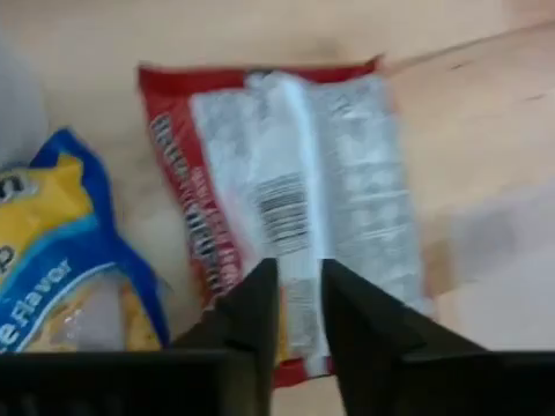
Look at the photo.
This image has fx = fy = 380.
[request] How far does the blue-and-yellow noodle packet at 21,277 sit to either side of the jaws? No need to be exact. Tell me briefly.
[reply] It comes to 4 inches left.
